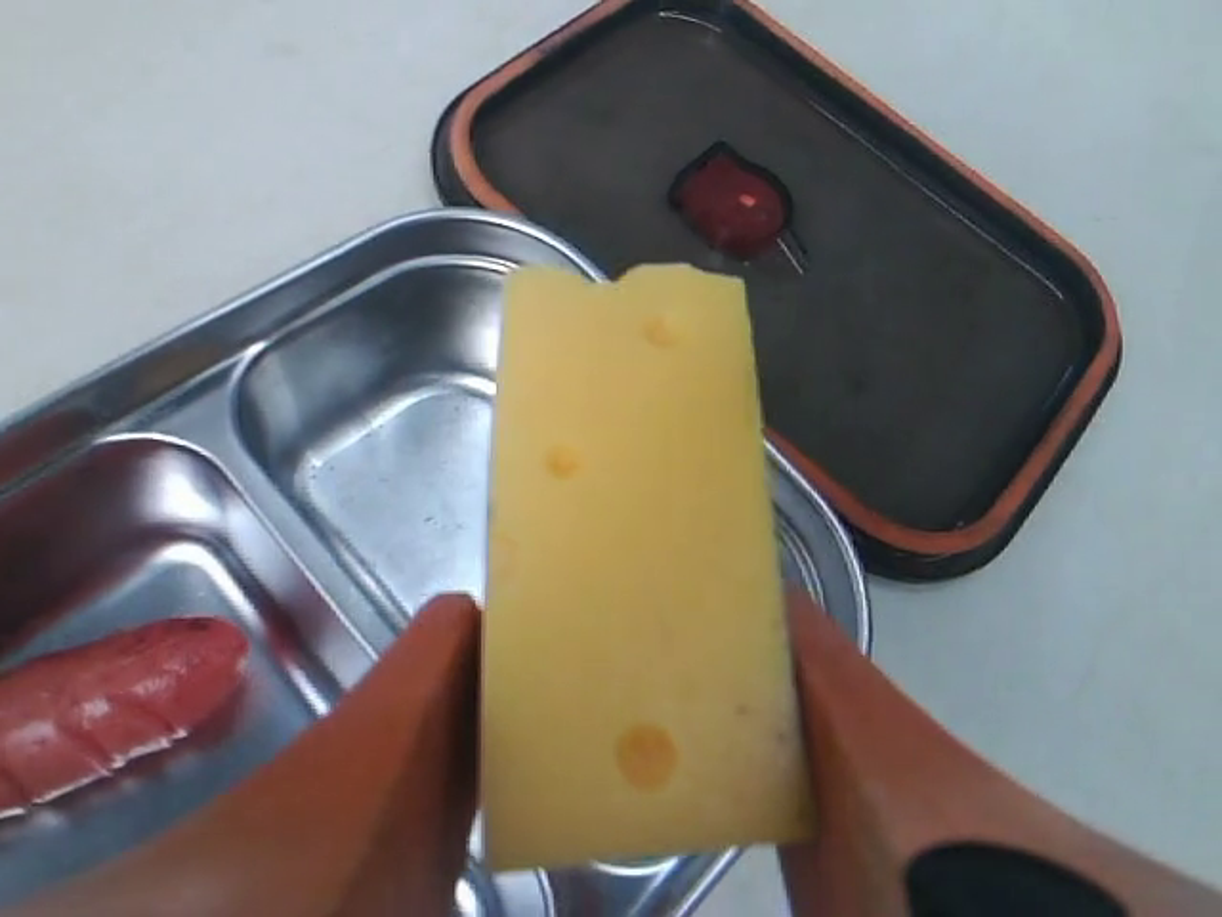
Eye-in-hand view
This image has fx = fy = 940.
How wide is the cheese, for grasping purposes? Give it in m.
0.030 metres

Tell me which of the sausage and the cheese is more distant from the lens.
the sausage

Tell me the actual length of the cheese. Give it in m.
0.064 metres

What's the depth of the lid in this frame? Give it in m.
0.308 metres

